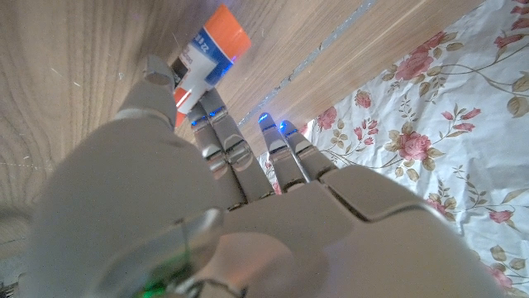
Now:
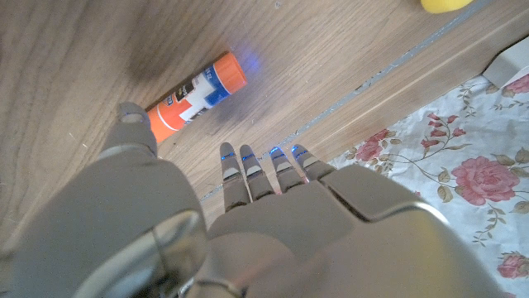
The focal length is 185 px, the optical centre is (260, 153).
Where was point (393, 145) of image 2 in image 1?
[449, 51]
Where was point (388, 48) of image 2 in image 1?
out of view
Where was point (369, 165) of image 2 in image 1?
[412, 83]
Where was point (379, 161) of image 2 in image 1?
[427, 76]
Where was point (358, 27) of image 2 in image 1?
out of view
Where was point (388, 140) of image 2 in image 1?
[443, 45]
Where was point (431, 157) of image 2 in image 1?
[508, 59]
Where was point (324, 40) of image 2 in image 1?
out of view
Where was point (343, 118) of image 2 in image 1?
[384, 18]
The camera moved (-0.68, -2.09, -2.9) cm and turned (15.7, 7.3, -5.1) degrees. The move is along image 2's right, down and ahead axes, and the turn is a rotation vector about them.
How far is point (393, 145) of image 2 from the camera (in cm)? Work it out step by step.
In image 1: (449, 51)
Lens distortion: small, but non-square pixels can throw off triangulation
Depth ≈ 45.1 cm
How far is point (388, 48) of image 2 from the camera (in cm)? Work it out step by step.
In image 1: out of view, so can't triangulate
Depth ≈ 22.6 cm
